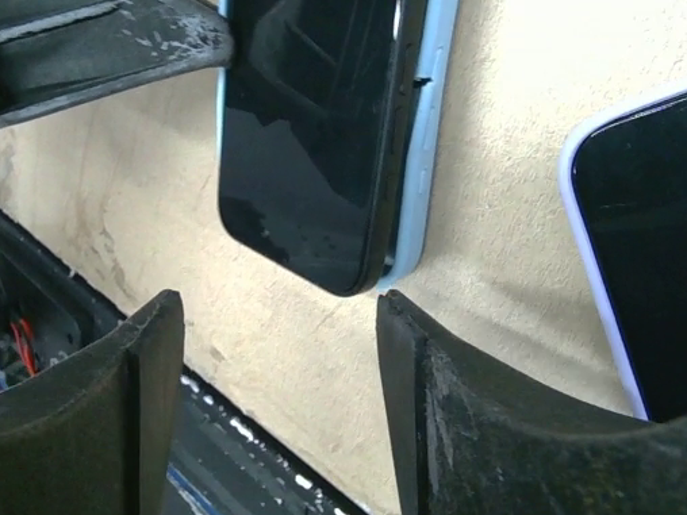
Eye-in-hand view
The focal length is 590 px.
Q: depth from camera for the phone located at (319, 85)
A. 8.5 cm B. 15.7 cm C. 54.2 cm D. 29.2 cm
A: B.
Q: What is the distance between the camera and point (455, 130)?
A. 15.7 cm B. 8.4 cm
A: A.
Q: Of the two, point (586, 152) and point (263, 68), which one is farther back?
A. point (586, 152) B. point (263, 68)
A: B.
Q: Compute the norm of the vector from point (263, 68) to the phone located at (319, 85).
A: 2.2 cm
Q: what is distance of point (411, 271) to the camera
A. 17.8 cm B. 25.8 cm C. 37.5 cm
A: A.
